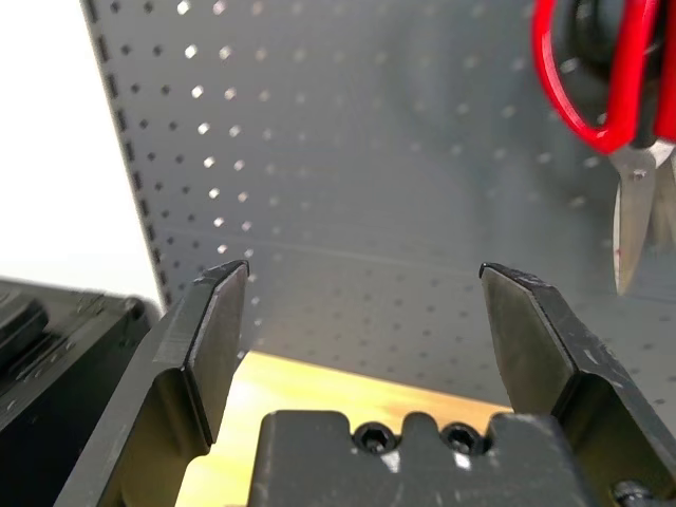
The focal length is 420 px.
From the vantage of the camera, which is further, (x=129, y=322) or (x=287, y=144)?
(x=129, y=322)

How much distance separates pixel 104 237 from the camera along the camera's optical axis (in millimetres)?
571

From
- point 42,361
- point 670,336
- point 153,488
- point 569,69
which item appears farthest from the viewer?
point 42,361

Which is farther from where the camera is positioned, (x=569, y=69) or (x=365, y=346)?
(x=365, y=346)

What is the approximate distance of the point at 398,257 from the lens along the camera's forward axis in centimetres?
28.6

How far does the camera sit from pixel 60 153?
0.513 m

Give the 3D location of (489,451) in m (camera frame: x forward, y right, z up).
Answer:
(0.064, 0.023, -0.030)

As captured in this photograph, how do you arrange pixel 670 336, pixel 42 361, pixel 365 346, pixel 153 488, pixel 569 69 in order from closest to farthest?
1. pixel 153 488
2. pixel 569 69
3. pixel 670 336
4. pixel 365 346
5. pixel 42 361

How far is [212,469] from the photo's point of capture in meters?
0.289

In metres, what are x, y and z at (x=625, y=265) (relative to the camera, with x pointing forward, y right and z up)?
(0.246, 0.171, -0.007)

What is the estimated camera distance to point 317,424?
67mm

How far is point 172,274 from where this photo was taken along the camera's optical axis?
35.8 centimetres

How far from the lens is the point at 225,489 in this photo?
277 millimetres

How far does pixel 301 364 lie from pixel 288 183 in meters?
0.166

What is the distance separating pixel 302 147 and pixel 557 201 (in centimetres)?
15.6

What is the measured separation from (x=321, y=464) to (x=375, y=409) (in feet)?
0.928

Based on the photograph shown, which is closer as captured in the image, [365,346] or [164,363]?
[164,363]

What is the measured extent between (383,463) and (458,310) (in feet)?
0.804

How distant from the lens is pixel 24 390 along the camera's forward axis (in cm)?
48.0

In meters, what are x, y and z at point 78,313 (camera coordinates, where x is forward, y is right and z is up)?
(0.597, -0.371, -0.084)

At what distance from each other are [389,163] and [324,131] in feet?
0.145

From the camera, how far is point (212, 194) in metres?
0.306
